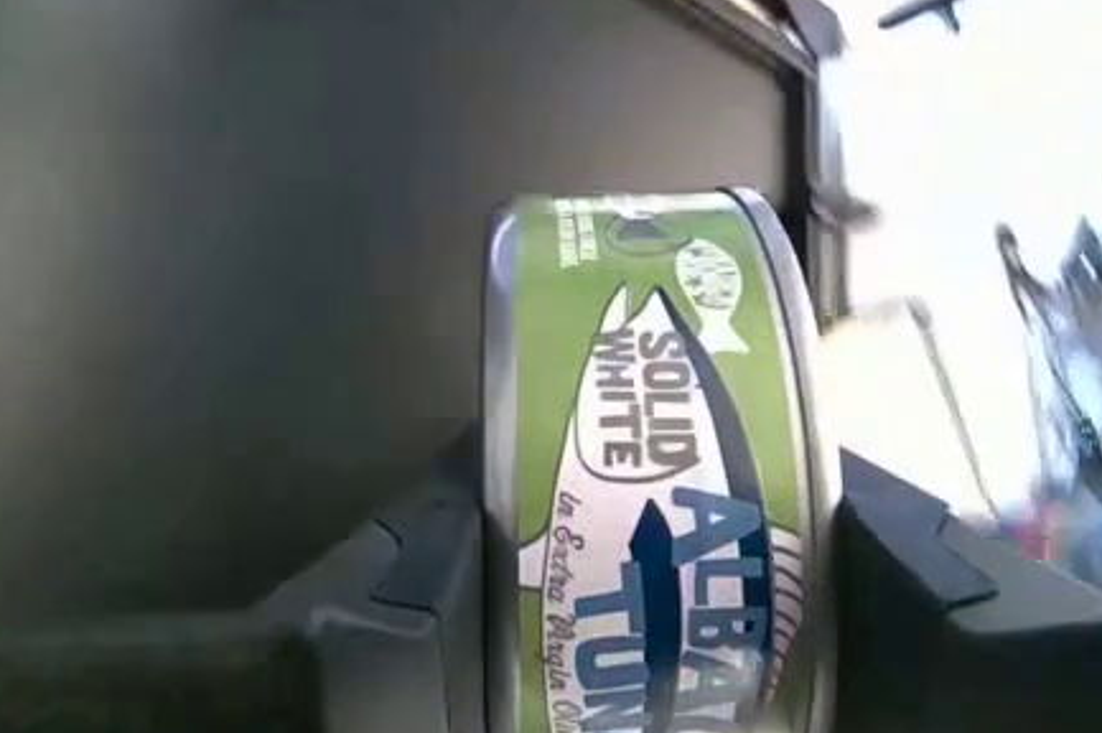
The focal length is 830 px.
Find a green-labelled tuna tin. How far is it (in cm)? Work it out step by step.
Position in the image: (662, 472)
Endpoints: (487, 477), (838, 477)
Span in the image = 838 − 487 = 351 px
Physical span ≈ 3.4 cm
Distance from the camera = focal length × physical span ÷ span in the image = 830 × 3.4 ÷ 351 = 8.0 cm
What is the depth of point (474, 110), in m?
0.454
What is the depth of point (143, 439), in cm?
32.2
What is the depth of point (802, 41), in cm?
66.9
